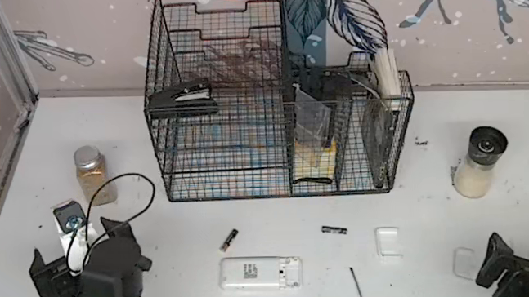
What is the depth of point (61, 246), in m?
1.01
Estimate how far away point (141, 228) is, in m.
1.03
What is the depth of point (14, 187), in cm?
108.9
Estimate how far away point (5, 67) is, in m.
1.20
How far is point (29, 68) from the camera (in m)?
1.23
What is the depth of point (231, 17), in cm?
106.1
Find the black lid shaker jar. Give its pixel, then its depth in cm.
(486, 145), 99.2 cm
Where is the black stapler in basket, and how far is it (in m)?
(184, 100), 0.911 m
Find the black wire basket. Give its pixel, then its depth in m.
(224, 113), 0.887 m
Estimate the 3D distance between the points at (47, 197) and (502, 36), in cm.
92.7
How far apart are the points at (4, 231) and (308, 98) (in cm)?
57.7
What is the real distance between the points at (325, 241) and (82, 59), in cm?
62.4
